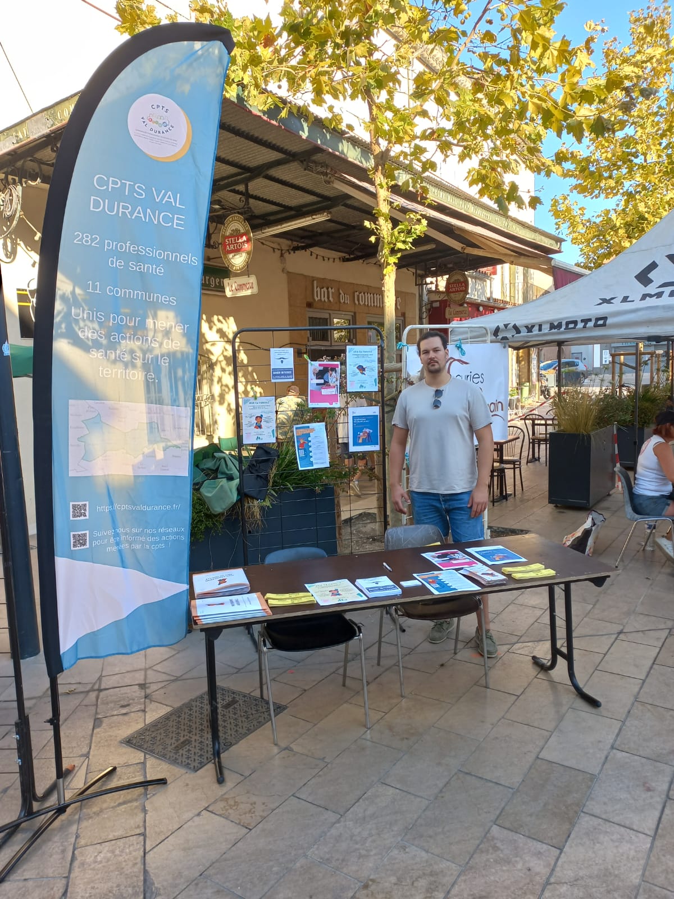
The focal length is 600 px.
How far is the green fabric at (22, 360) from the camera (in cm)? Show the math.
Edges: (21, 344), (21, 377)
Real size: about 21.7 cm
Size in the image = 377 - 344 = 33 px
Distance from the camera = focal length * real size / size in the image = 600 * 21.7 / 33 = 394.5 cm
